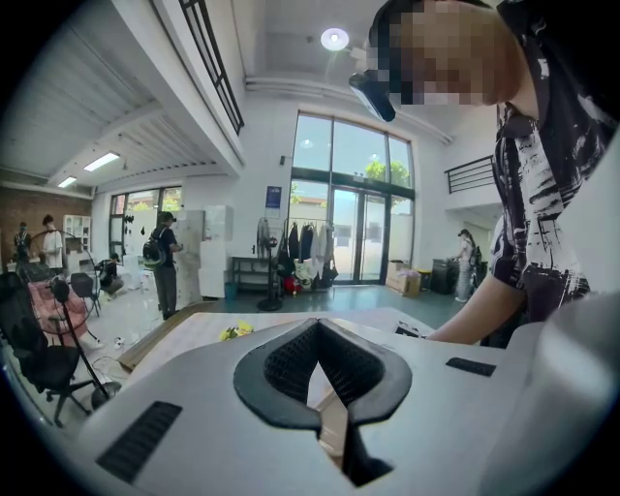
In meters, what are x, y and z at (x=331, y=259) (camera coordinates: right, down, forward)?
(0.404, 0.281, 3.228)

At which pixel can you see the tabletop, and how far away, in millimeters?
(193, 333), 472 millimeters

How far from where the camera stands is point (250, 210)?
3032mm

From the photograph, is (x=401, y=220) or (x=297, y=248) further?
(x=401, y=220)

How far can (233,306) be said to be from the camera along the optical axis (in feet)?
7.470

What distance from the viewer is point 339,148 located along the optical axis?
3.550m

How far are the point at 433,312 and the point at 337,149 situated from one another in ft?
14.775

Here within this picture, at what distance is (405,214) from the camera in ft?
13.283

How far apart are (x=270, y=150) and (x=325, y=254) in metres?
2.729

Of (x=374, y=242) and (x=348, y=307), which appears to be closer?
(x=348, y=307)

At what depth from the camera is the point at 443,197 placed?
12.772 ft

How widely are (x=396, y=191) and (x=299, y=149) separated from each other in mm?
3006

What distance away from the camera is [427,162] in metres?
3.739

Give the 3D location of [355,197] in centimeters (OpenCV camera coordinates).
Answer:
(111.3, -133.0, 375.4)

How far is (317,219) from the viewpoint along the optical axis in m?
3.557

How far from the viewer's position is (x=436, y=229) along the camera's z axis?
153.83 inches

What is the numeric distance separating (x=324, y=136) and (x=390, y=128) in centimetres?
219.5
